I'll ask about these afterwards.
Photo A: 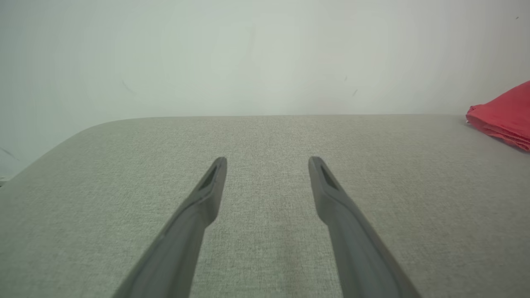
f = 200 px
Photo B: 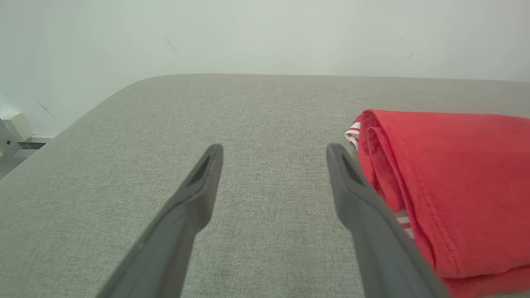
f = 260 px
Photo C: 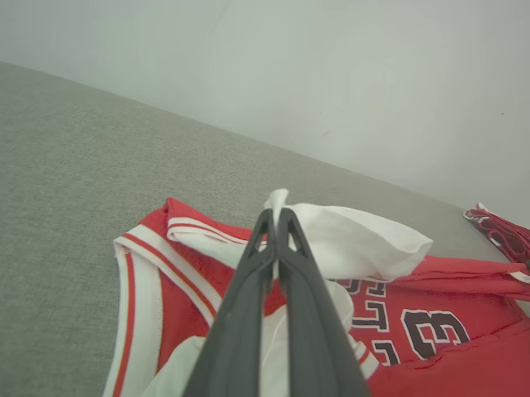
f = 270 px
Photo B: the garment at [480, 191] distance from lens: 18.0 centimetres
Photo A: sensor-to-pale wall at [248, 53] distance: 47.9 centimetres
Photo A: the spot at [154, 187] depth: 21.4 centimetres
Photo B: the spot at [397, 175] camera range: 18.9 centimetres
